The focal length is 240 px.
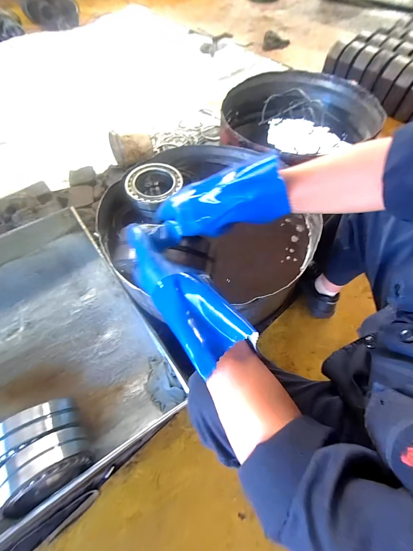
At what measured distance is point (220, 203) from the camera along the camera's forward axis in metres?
0.296

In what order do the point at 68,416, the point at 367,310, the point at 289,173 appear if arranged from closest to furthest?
the point at 289,173
the point at 68,416
the point at 367,310

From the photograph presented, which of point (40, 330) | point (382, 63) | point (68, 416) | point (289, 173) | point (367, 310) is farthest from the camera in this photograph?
point (382, 63)

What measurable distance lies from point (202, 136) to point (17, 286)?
3.867ft

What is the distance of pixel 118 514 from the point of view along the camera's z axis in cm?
58.4

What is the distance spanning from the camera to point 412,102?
4.101 feet

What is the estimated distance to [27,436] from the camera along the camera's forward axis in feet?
1.508

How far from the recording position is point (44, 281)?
2.522 ft

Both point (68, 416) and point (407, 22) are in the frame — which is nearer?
point (68, 416)

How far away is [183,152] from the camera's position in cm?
74.9

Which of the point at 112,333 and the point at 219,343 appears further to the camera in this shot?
the point at 112,333

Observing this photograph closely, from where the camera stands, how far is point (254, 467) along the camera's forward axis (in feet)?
0.728

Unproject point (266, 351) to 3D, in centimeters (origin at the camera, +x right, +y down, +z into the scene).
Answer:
(19.5, 24.9, 78.0)

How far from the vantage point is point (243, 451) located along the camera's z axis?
0.236m

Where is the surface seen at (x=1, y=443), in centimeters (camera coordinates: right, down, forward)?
(-39.0, 31.9, 45.2)

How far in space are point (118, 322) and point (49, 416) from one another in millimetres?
274

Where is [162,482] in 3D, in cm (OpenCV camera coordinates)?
(-11.5, 54.1, 62.2)

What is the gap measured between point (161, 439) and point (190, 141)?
1.392m

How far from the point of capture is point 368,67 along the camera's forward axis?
4.319ft

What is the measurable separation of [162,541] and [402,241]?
85.9 centimetres

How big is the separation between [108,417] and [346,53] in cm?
204.5

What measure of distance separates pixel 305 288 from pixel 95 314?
69.5cm

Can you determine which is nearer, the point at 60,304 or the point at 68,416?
the point at 68,416
